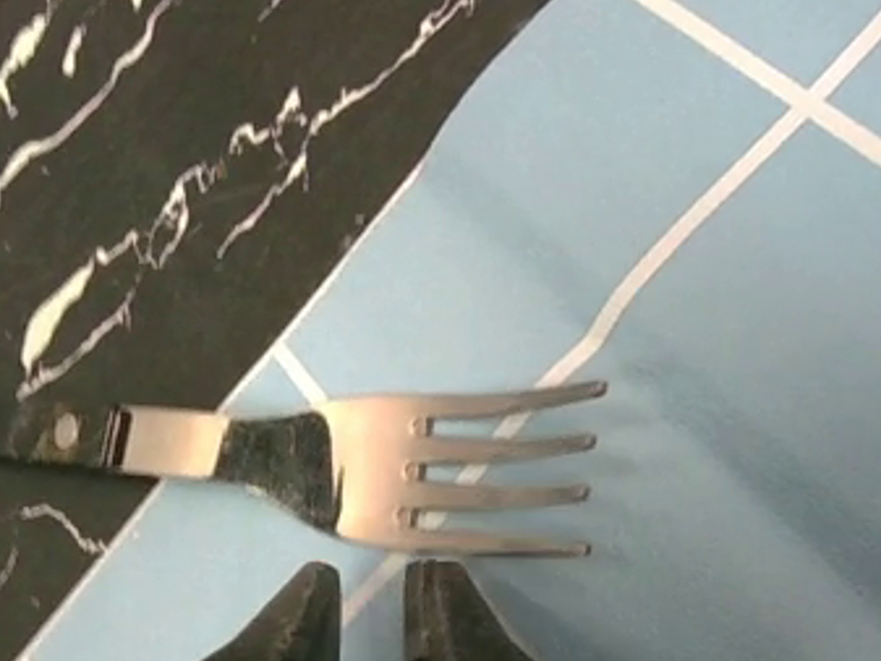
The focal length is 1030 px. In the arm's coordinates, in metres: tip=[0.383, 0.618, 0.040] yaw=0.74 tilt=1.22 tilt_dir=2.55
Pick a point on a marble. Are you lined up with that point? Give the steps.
Marble: pixel (155, 61)
Spot straight below the gripper: (409, 588)
Offset right in the image ≈ -0.060 m
Offset up in the image ≈ 0.116 m
Image right, in the arm's axes = (cos(yaw), sin(yaw)) = (cos(0.74), sin(0.74)) = (0.738, 0.674)
Image up, in the arm's axes = (-sin(yaw), cos(yaw)) = (-0.674, 0.738)
Move = offset right × image right + offset up × image up = -0.060 × (0.738, 0.674) + 0.116 × (-0.674, 0.738) = (-0.122, 0.045) m
New position = tip + move = (0.383, 0.618) + (-0.122, 0.045) = (0.261, 0.663) m
Length of the move = √((-0.122)² + 0.045²) = 0.130 m
Lined up (within 0.02 m)? 0.130 ≥ 0.02, so no
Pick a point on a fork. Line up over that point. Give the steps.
Fork: pixel (349, 461)
Spot straight below the gripper: (409, 588)
Offset right in the image ≈ -0.010 m
Offset up in the image ≈ 0.021 m
Image right, in the arm's axes = (cos(yaw), sin(yaw)) = (cos(0.74), sin(0.74)) = (0.738, 0.674)
Image up, in the arm's axes = (-sin(yaw), cos(yaw)) = (-0.674, 0.738)
Move = offset right × image right + offset up × image up = -0.010 × (0.738, 0.674) + 0.021 × (-0.674, 0.738) = (-0.022, 0.009) m
New position = tip + move = (0.383, 0.618) + (-0.022, 0.009) = (0.361, 0.627) m
Length of the move = √((-0.022)² + 0.009²) = 0.024 m
Lined up before the move (within 0.02 m)? 0.024 ≥ 0.02, so no
